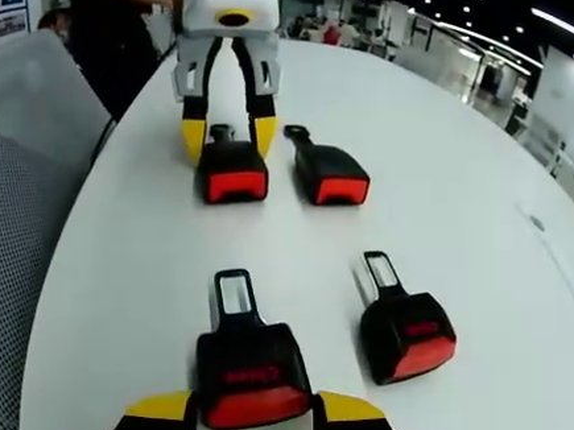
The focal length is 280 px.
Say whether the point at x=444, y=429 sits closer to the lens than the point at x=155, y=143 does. Yes
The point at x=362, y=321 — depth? 15.3 cm
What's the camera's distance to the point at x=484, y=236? 25.6 cm
